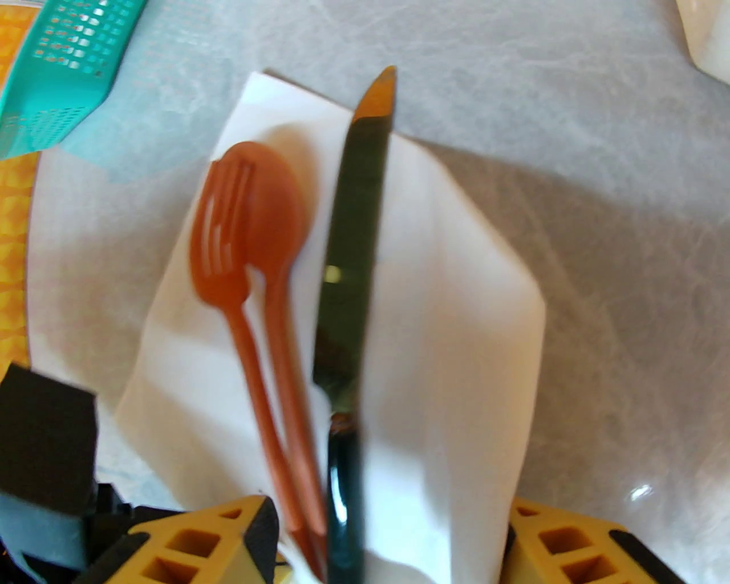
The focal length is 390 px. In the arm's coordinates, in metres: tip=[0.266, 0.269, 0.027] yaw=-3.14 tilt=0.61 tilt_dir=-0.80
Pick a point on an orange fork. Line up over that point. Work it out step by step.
Orange fork: at (219, 239)
Where the gripper would land: (409, 471)
Gap right in the image ≈ -0.057 m
Gap up in the image ≈ 0.071 m
Image right, in the arm's axes = (cos(yaw), sin(yaw)) = (cos(-3.14), sin(-3.14)) = (-1.000, -0.002)
Image up, in the arm's axes = (-sin(yaw), cos(yaw)) = (0.002, -1.000)
Move = gap right × image right + gap up × image up = -0.057 × (-1.000, -0.002) + 0.071 × (0.002, -1.000) = (0.057, -0.071) m
Target = tip + move = (0.266, 0.269) + (0.057, -0.071) = (0.323, 0.198) m
Length of the move = √(0.057² + (-0.071)²) = 0.091 m
Lined up before moving (within 0.02 m)? 0.091 ≥ 0.02, so no
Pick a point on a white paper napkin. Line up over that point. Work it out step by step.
White paper napkin: at (456, 297)
Where the gripper would land: (409, 471)
Gap right in the image ≈ 0.014 m
Gap up in the image ≈ 0.052 m
Image right, in the arm's axes = (cos(yaw), sin(yaw)) = (cos(-3.14), sin(-3.14)) = (-1.000, -0.002)
Image up, in the arm's axes = (-sin(yaw), cos(yaw)) = (0.002, -1.000)
Move = gap right × image right + gap up × image up = 0.014 × (-1.000, -0.002) + 0.052 × (0.002, -1.000) = (-0.014, -0.052) m
Target = tip + move = (0.266, 0.269) + (-0.014, -0.052) = (0.252, 0.217) m
Length of the move = √((-0.014)² + (-0.052)²) = 0.054 m
Lined up before moving (within 0.02 m)? 0.054 ≥ 0.02, so no
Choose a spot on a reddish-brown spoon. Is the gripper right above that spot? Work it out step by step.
Reddish-brown spoon: at (279, 199)
Where the gripper would land: (409, 471)
Gap right in the image ≈ -0.040 m
Gap up in the image ≈ 0.083 m
Image right, in the arm's axes = (cos(yaw), sin(yaw)) = (cos(-3.14), sin(-3.14)) = (-1.000, -0.002)
Image up, in the arm's axes = (-sin(yaw), cos(yaw)) = (0.002, -1.000)
Move = gap right × image right + gap up × image up = -0.040 × (-1.000, -0.002) + 0.083 × (0.002, -1.000) = (0.040, -0.083) m
Target = tip + move = (0.266, 0.269) + (0.040, -0.083) = (0.306, 0.186) m
Length of the move = √(0.040² + (-0.083)²) = 0.092 m
Lined up (within 0.02 m)? 0.092 ≥ 0.02, so no
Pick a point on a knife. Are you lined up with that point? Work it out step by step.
Knife: at (352, 239)
Where the gripper would land: (409, 471)
Gap right in the image ≈ -0.016 m
Gap up in the image ≈ 0.069 m
Image right, in the arm's axes = (cos(yaw), sin(yaw)) = (cos(-3.14), sin(-3.14)) = (-1.000, -0.002)
Image up, in the arm's axes = (-sin(yaw), cos(yaw)) = (0.002, -1.000)
Move = gap right × image right + gap up × image up = -0.016 × (-1.000, -0.002) + 0.069 × (0.002, -1.000) = (0.016, -0.069) m
Target = tip + move = (0.266, 0.269) + (0.016, -0.069) = (0.282, 0.200) m
Length of the move = √(0.016² + (-0.069)²) = 0.071 m
Lined up (within 0.02 m)? 0.071 ≥ 0.02, so no
